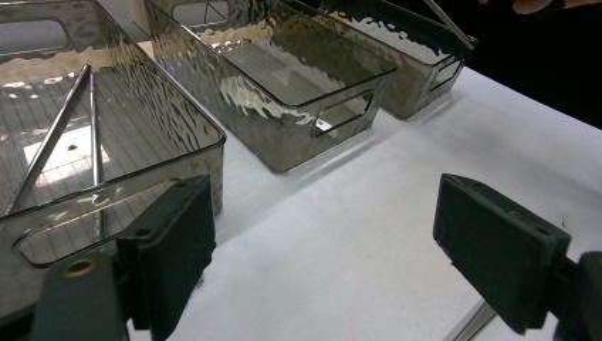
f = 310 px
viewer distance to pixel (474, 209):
0.082 m.
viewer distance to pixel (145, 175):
0.168 m.
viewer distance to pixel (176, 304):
0.072 m.
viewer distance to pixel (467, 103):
0.456 m.
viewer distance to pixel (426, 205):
0.290 m.
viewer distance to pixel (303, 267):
0.224 m.
